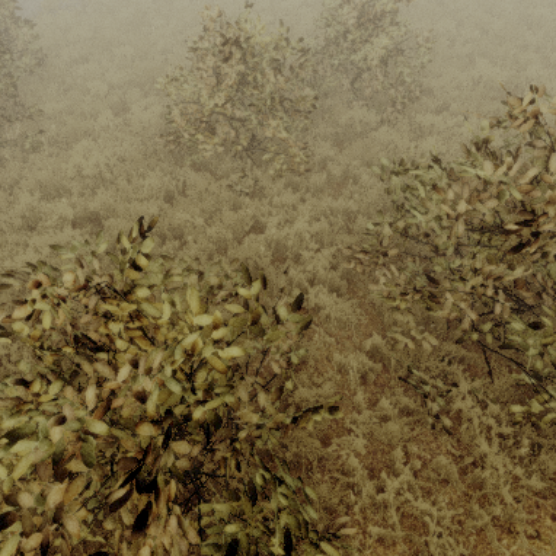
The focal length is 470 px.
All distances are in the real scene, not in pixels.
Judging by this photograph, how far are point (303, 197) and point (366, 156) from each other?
1.23m

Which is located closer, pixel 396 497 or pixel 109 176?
pixel 396 497

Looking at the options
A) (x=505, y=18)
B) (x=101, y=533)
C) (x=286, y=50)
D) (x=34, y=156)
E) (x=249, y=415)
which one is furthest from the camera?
(x=505, y=18)

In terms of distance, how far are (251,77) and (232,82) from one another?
980 millimetres

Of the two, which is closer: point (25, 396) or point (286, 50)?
point (25, 396)

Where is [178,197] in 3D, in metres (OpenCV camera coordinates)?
(-1.63, -1.34, 7.32)

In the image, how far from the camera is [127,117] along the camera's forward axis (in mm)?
8737

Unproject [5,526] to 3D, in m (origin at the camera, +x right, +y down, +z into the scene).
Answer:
(-1.26, 1.12, 2.16)

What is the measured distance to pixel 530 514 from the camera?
5082mm

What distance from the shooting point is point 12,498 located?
281 centimetres

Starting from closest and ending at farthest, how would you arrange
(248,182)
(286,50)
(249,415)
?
(249,415)
(286,50)
(248,182)

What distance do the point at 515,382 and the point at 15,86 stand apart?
381 inches

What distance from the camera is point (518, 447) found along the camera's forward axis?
17.7 ft

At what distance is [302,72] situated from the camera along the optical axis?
7189 millimetres

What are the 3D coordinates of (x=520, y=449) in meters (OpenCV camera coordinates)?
(2.33, 1.61, 5.32)

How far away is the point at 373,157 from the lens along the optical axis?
7902 mm

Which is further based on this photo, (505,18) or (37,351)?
(505,18)

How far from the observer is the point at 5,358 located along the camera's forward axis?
5513mm

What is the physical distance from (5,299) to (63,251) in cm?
317

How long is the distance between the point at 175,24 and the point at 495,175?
1091cm

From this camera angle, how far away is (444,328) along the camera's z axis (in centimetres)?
604

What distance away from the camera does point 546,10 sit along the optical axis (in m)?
10.6

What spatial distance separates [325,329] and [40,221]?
4675 mm
